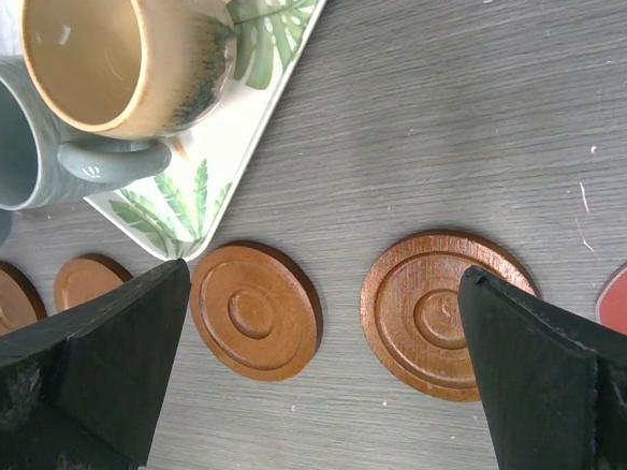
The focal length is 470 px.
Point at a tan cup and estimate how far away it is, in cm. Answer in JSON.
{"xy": [160, 78], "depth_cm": 21.9}
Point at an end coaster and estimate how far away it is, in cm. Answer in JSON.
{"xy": [9, 308], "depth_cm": 47.6}
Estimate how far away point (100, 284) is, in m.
0.402
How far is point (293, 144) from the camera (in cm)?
29.8
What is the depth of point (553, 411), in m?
0.087
